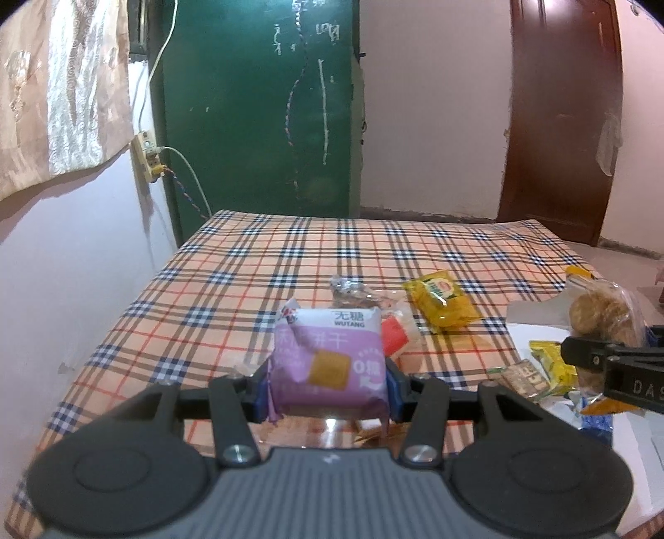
If the picture were gradually cropped from its right side, which of the yellow snack pack or the purple biscuit packet located at [330, 359] would survive longer?
The purple biscuit packet
Would denying that the yellow snack pack is to the right of the purple biscuit packet located at [330, 359] be a mistake?
Yes
Would the yellow snack pack lead if the yellow snack pack and the purple biscuit packet located at [330, 359] got reeled in toward the camera together?
No
